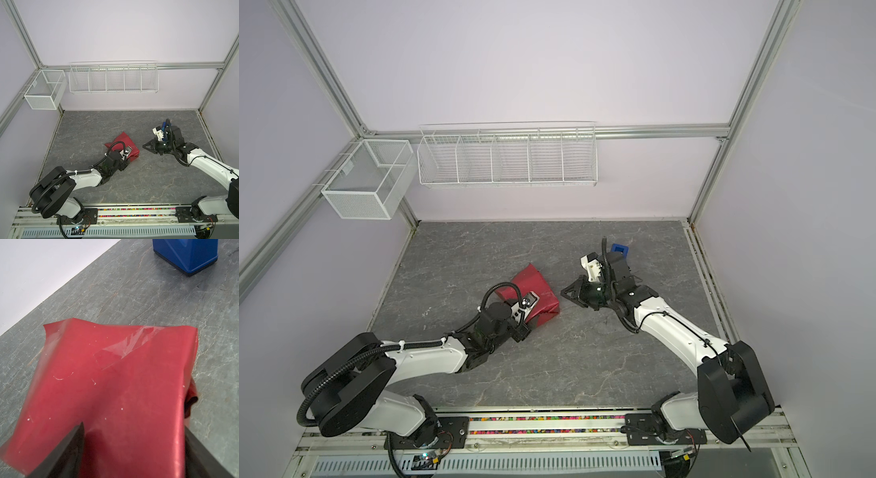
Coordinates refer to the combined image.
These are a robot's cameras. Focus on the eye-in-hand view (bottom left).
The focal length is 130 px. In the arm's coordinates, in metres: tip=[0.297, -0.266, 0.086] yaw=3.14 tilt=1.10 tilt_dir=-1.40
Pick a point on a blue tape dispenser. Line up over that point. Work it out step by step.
Blue tape dispenser: at (185, 253)
Spot straight below the gripper: (125, 434)
Error right in the picture ≈ 0.106 m
Error up in the picture ≈ 0.265 m
Picture right, in the arm's axes = (cos(yaw), sin(yaw)) = (cos(3.14), sin(3.14)) = (-1.000, 0.002)
Picture up, in the arm's axes = (-sin(yaw), cos(yaw)) = (-0.002, -1.000)
Move = error right · picture right + error up · picture up = 0.106 · (-1.000, 0.002) + 0.265 · (-0.002, -1.000) = (-0.107, -0.265) m
Goal = tip + move = (0.297, -0.266) + (-0.107, -0.265) = (0.190, -0.531) m
Distance to move = √((-0.107)² + (-0.265)²) = 0.286 m
Lined up already (within 0.02 m)? 0.286 ≥ 0.02, so no
